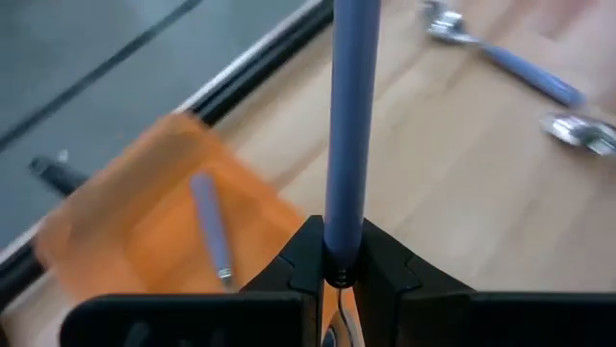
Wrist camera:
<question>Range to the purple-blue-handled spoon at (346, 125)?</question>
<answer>roughly 7.0 centimetres</answer>
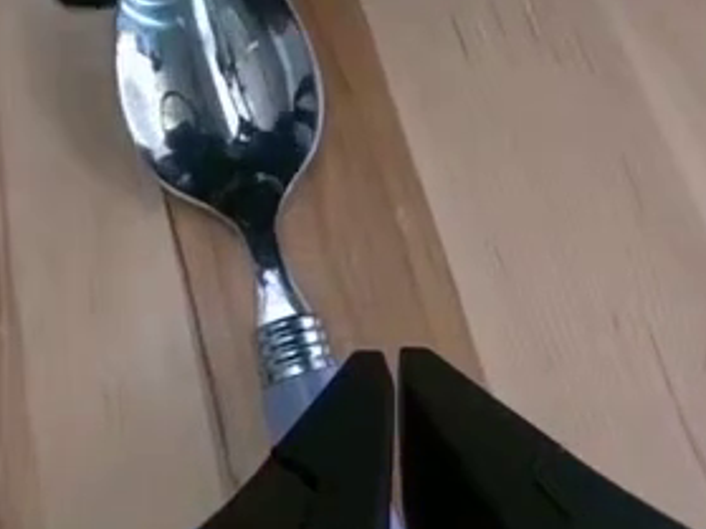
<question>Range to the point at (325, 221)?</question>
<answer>roughly 14.2 centimetres</answer>
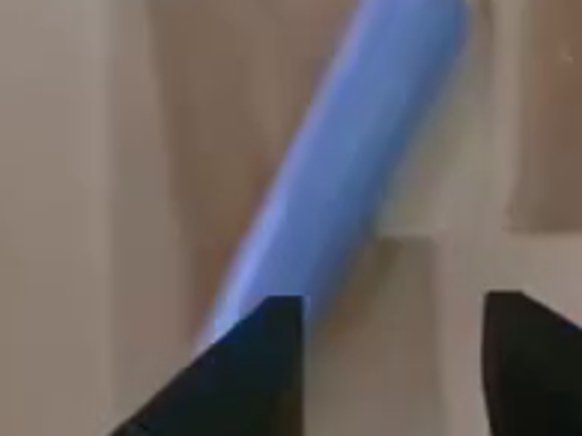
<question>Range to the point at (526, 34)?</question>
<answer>roughly 16.0 centimetres</answer>
